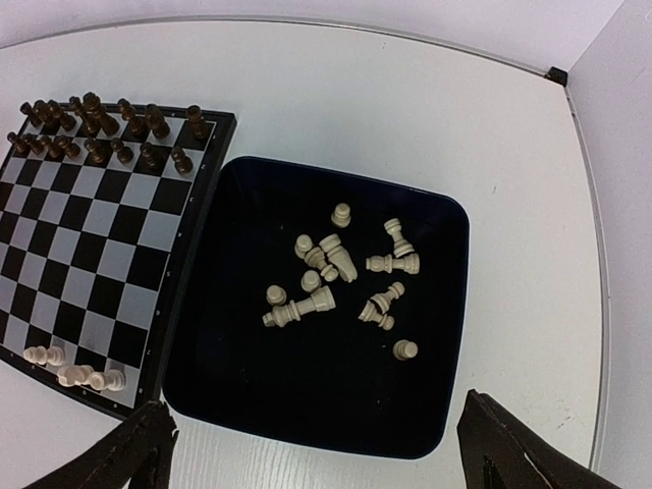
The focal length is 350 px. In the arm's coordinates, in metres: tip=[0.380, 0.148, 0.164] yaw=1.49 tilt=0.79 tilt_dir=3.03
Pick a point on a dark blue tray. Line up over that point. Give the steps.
Dark blue tray: at (320, 382)
Where the gripper would land: (311, 384)
Gap right in the image ≈ 0.007 m
Gap up in the image ≈ 0.002 m
Image right, in the arm's axes = (cos(yaw), sin(yaw)) = (cos(1.49), sin(1.49)) = (0.081, 0.997)
Image up, in the arm's axes = (-sin(yaw), cos(yaw)) = (-0.997, 0.081)
Move = gap right × image right + gap up × image up = 0.007 × (0.081, 0.997) + 0.002 × (-0.997, 0.081) = (-0.001, 0.007) m
Target = tip + move = (0.380, 0.148) + (-0.001, 0.007) = (0.379, 0.155) m
Distance to move = √((-0.001)² + 0.007²) = 0.007 m
Lined up before moving (within 0.02 m)? 0.007 < 0.02, so yes
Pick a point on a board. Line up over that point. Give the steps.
Board: at (96, 239)
Where the gripper would land: (311, 384)
Gap right in the image ≈ -0.187 m
Gap up in the image ≈ 0.111 m
Image right, in the arm's axes = (cos(yaw), sin(yaw)) = (cos(1.49), sin(1.49)) = (0.081, 0.997)
Image up, in the arm's axes = (-sin(yaw), cos(yaw)) = (-0.997, 0.081)
Move = gap right × image right + gap up × image up = -0.187 × (0.081, 0.997) + 0.111 × (-0.997, 0.081) = (-0.126, -0.177) m
Target = tip + move = (0.380, 0.148) + (-0.126, -0.177) = (0.254, -0.029) m
Distance to move = √((-0.126)² + (-0.177)²) = 0.217 m
Lined up before moving (within 0.02 m)? 0.217 ≥ 0.02, so no
